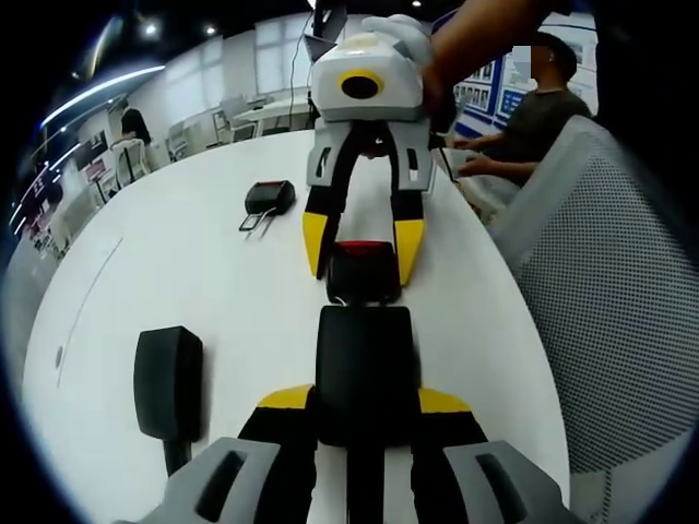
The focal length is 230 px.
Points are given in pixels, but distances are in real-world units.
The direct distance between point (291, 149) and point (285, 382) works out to 431 millimetres.
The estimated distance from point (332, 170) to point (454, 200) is 167 millimetres.
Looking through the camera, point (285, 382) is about 121 millimetres away.
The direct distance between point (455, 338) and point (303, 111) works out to 1837 millimetres.
